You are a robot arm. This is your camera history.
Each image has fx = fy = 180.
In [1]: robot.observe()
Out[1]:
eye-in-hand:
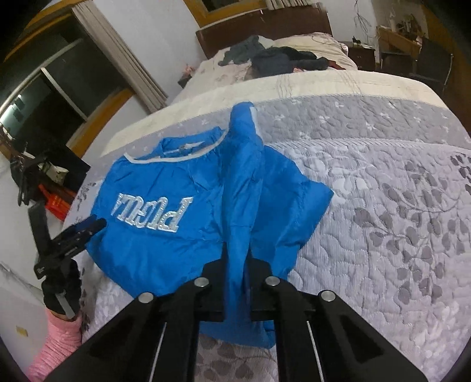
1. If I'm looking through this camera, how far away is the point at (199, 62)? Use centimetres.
roughly 214.8 cm
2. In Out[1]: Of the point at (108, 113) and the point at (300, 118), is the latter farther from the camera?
no
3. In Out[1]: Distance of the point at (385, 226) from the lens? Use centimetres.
roughly 15.8 cm
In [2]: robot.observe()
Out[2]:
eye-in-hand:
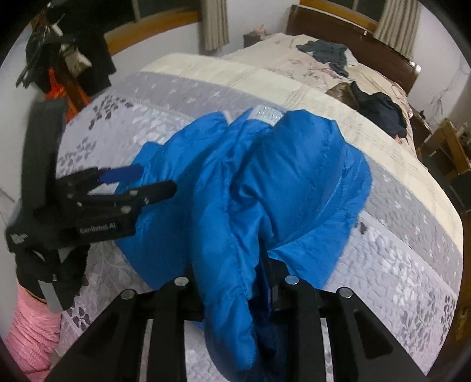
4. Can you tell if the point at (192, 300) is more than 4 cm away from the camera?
yes
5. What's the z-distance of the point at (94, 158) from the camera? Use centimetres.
roughly 30.6 cm
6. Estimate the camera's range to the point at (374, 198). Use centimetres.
roughly 27.1 cm
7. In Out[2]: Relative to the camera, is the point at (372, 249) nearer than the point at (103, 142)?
yes
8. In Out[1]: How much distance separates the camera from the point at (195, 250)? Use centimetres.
roughly 18.9 cm
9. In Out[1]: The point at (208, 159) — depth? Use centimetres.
roughly 27.3 cm
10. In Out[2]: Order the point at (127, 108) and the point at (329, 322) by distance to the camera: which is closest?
the point at (329, 322)
